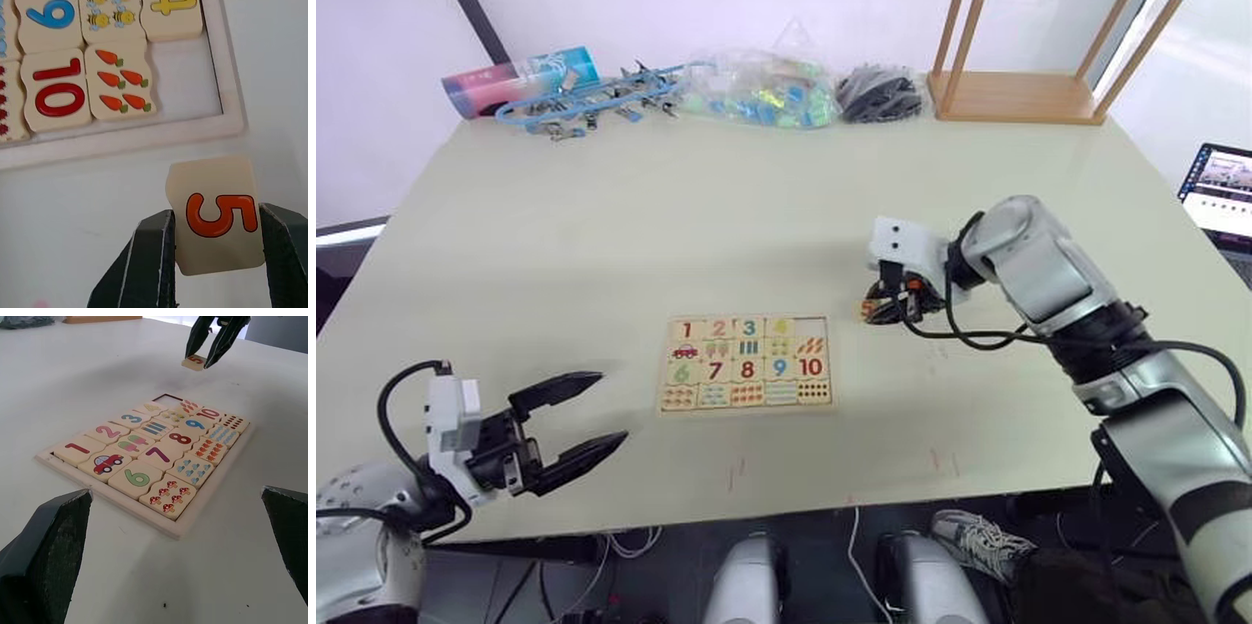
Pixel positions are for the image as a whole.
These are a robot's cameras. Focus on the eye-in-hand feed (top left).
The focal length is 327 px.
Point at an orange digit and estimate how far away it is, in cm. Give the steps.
Pixel: (224, 223)
Endpoints: (222, 195), (222, 235)
Size in pixels = 235 - 195 = 40 px
Actual size ≈ 1.2 cm
Depth = focal length · actual size / size in pixels = 327 · 1.2 / 40 = 9.8 cm
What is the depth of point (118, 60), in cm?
14.4
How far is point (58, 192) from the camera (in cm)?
14.2
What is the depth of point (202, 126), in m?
0.144
